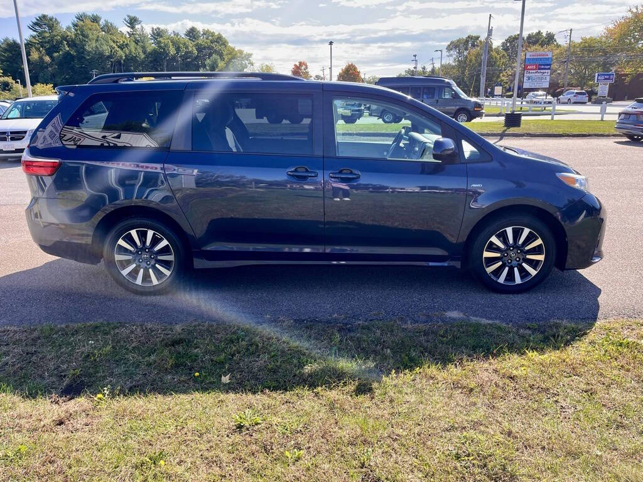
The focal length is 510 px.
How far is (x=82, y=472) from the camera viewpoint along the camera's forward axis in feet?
8.30

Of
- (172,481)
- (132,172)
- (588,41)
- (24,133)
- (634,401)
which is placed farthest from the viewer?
(588,41)

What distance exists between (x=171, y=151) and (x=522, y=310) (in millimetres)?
3423

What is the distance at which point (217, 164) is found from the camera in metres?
4.53

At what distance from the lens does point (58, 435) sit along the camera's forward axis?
110 inches

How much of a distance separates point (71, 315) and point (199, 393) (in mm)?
1894

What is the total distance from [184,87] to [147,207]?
3.79ft

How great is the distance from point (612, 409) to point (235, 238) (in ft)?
10.4

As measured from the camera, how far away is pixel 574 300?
4.62 m

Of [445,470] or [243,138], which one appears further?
[243,138]

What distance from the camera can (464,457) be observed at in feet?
8.51

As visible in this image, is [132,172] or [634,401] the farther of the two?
[132,172]

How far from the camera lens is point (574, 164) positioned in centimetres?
1264

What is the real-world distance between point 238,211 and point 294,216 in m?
0.50

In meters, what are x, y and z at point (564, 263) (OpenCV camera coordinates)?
(2.27, 0.21, 4.75)

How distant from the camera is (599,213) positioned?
466 centimetres

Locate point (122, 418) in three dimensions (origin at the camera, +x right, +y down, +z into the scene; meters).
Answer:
(-1.14, 1.02, 2.92)

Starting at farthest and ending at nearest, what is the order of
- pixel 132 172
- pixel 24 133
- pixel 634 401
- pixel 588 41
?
pixel 588 41 > pixel 24 133 > pixel 132 172 > pixel 634 401

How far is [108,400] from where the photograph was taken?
10.1 feet

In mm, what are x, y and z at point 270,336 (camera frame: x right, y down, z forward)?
(-386, 727, 3883)

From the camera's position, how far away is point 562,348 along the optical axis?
3689 millimetres

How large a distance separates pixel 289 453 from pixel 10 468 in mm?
1394

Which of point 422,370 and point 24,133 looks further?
point 24,133
